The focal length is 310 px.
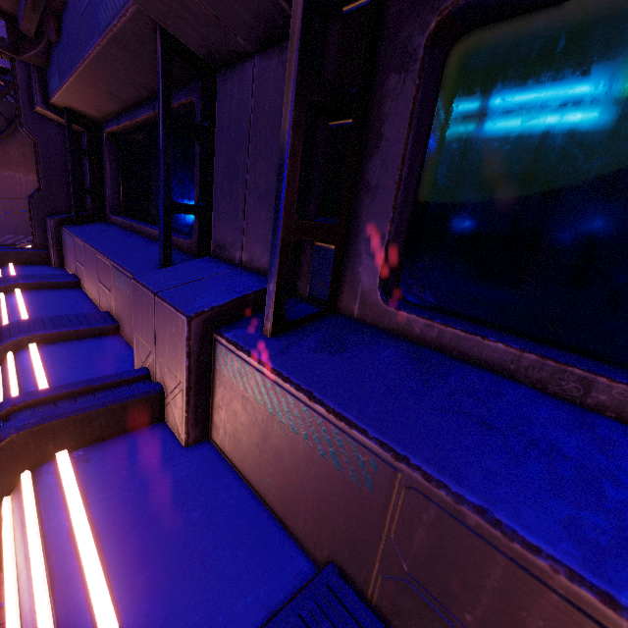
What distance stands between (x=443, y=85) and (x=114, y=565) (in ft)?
7.49

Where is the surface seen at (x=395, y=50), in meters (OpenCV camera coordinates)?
(0.34, -1.09, 1.30)

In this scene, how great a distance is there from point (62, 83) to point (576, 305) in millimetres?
5235

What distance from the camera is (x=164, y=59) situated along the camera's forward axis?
2023mm

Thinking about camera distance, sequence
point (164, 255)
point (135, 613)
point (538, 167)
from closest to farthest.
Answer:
1. point (135, 613)
2. point (538, 167)
3. point (164, 255)

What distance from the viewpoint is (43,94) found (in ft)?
14.4

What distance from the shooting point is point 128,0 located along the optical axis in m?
1.92

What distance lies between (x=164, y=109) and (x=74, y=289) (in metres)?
3.04

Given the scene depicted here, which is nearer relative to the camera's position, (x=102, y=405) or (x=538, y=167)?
(x=538, y=167)

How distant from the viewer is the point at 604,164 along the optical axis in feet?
3.37

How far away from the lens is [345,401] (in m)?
1.09

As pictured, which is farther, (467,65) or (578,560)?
(467,65)

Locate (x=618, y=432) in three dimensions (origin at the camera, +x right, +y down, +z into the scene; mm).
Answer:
(882, 342, 909)

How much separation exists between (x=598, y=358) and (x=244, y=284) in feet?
5.25

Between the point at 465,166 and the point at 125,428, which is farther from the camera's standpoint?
the point at 125,428

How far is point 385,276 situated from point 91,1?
3.20 m

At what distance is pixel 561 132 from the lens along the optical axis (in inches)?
43.1

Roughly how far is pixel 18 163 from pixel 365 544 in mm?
18899

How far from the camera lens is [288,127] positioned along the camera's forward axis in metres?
1.25

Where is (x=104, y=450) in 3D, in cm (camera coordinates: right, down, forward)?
(-107, 70, 161)

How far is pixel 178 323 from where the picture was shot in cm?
157

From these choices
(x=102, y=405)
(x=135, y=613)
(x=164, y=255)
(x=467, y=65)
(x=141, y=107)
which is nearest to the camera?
(x=135, y=613)

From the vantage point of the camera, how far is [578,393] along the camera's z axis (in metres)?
1.00
